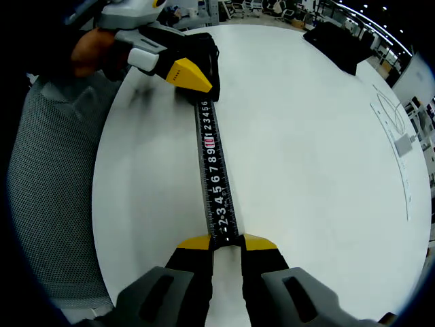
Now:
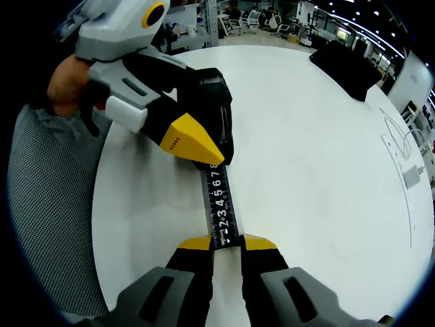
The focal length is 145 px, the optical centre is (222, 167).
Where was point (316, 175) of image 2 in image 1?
[296, 117]
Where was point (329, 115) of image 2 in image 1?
[315, 79]
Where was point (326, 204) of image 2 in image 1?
[307, 140]
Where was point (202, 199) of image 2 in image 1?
[194, 128]
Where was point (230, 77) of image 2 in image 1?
[226, 48]
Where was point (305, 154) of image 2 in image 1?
[286, 101]
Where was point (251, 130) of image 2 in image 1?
[239, 82]
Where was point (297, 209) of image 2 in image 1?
[278, 139]
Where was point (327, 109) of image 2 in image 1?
[313, 74]
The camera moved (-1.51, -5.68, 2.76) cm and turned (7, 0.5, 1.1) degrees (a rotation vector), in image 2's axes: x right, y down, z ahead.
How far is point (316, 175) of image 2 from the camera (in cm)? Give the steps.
Same point in image 1: (296, 117)
Lens distortion: too large to triangulate
Depth ≈ 14.5 cm
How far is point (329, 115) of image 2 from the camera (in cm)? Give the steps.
Same point in image 1: (315, 79)
Lens distortion: too large to triangulate
Depth ≈ 19.0 cm
